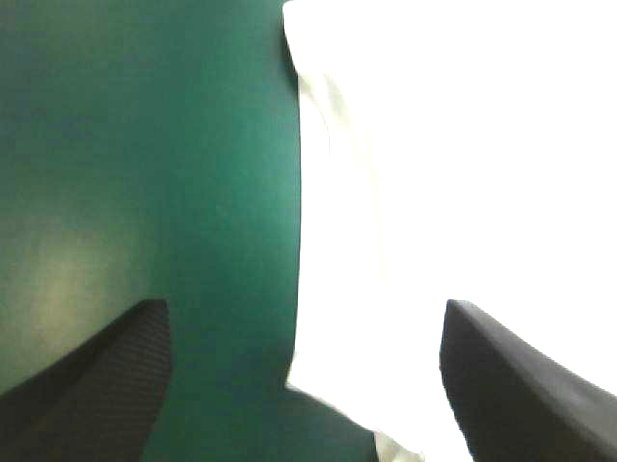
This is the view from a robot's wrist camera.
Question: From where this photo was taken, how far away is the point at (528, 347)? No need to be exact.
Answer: Approx. 9 centimeters.

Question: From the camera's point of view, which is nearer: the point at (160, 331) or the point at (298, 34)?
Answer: The point at (160, 331).

